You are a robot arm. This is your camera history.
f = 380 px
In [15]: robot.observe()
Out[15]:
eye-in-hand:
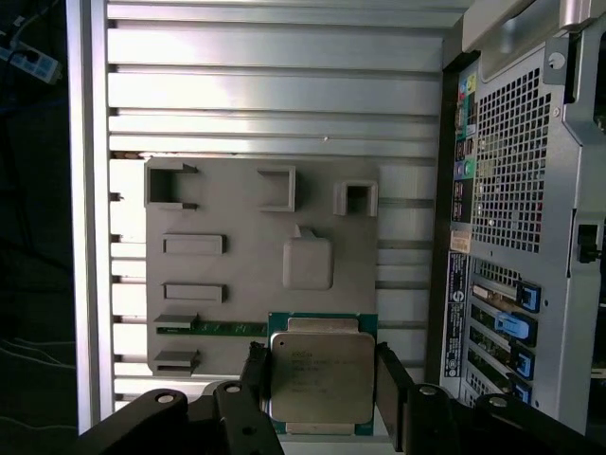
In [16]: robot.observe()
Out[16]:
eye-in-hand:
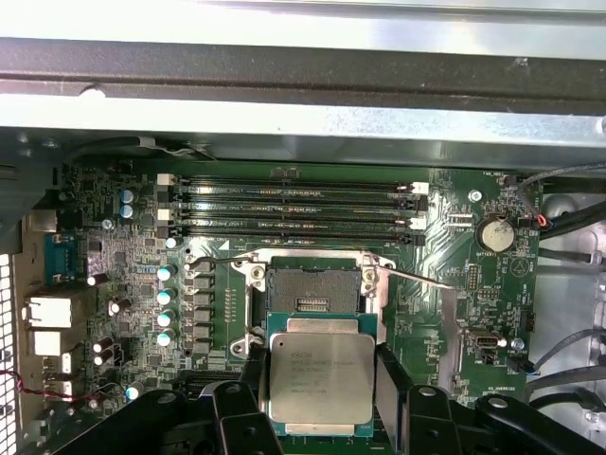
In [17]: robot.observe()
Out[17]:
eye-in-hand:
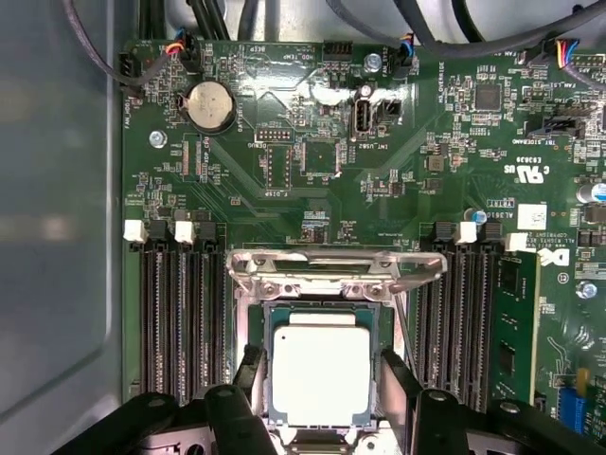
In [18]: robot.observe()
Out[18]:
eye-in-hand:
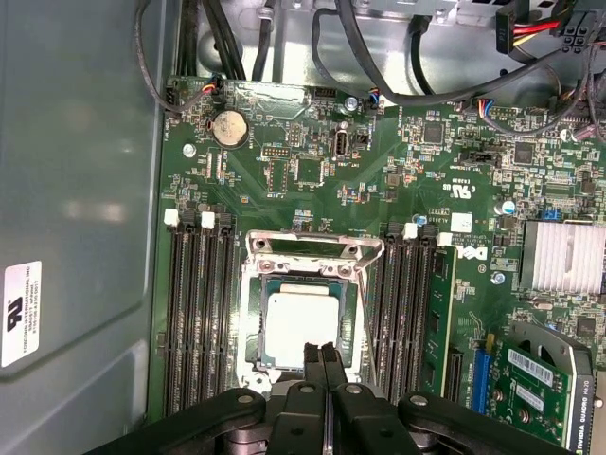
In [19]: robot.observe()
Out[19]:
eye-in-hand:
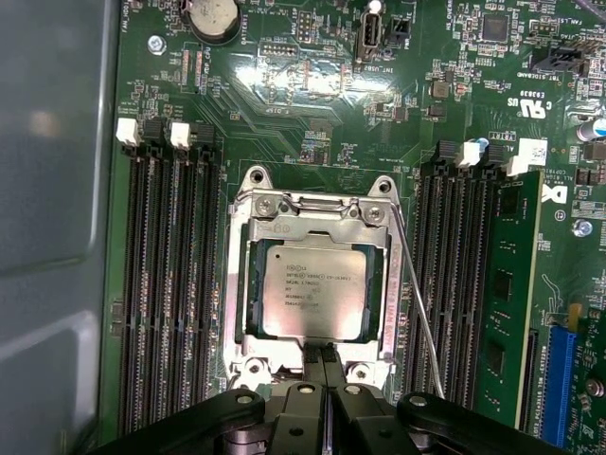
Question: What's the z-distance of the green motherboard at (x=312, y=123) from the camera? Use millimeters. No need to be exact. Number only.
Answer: 165

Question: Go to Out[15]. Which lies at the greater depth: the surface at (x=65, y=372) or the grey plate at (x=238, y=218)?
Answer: surface at (x=65, y=372)

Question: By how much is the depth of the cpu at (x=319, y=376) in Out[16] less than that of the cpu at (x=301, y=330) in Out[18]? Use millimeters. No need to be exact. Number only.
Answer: 74

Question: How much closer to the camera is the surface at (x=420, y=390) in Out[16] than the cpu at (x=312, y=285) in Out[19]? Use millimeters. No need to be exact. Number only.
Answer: 54

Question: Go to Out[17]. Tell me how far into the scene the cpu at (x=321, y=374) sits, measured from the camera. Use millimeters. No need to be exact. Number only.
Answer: 165

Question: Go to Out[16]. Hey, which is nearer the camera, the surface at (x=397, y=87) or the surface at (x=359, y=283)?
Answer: surface at (x=397, y=87)

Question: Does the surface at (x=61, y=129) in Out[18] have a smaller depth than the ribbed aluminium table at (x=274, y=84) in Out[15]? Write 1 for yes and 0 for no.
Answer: 1

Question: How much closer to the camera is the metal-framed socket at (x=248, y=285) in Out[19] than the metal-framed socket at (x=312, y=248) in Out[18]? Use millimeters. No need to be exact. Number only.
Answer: 64

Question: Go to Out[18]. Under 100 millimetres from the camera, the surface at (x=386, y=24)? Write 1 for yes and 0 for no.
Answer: 0

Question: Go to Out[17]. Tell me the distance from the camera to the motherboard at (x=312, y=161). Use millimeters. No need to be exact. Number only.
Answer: 169

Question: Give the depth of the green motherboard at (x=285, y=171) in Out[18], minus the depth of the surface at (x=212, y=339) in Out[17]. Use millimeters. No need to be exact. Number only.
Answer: 59

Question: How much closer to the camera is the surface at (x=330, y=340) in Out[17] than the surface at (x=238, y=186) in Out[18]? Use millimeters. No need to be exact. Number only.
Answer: 64

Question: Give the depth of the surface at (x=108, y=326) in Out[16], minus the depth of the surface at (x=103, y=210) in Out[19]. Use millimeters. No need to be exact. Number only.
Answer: 83

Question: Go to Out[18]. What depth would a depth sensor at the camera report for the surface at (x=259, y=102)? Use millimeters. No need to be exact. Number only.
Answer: 226

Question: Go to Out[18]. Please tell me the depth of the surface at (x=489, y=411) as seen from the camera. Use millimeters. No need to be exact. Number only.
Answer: 226

